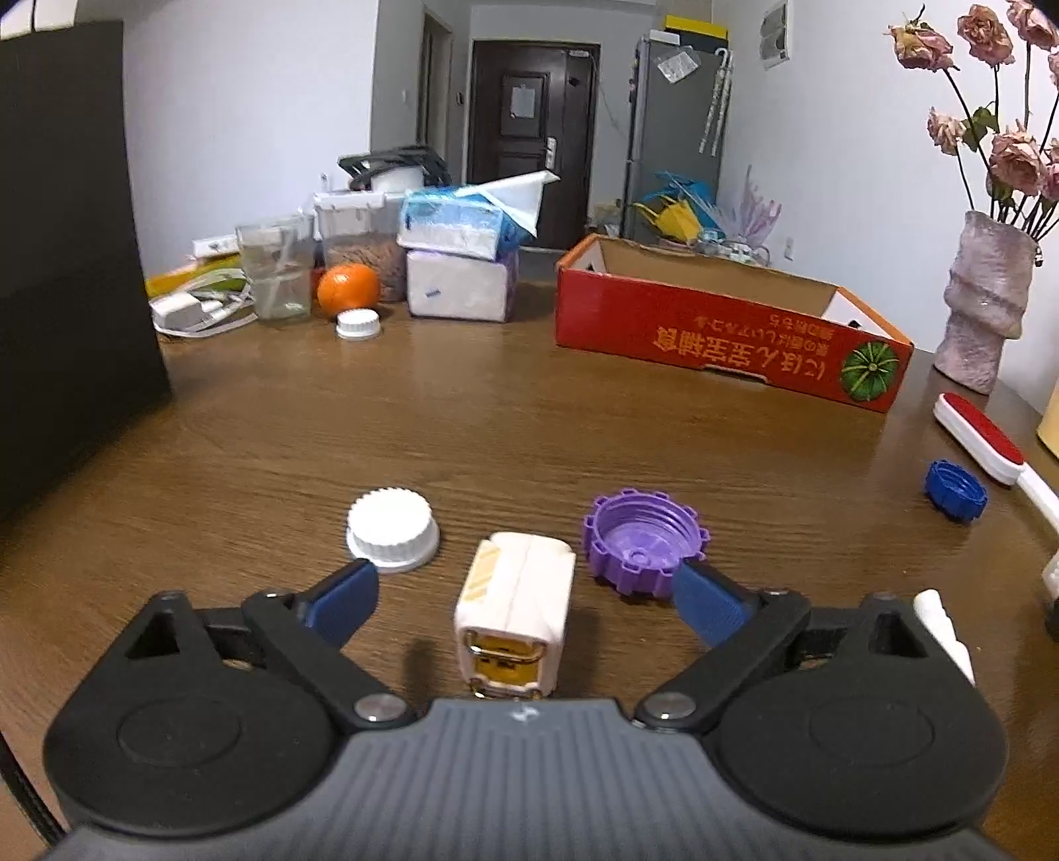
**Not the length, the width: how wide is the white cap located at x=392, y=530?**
1.6 in

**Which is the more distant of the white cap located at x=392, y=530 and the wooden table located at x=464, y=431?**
The wooden table

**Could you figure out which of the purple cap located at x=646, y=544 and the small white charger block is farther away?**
The purple cap

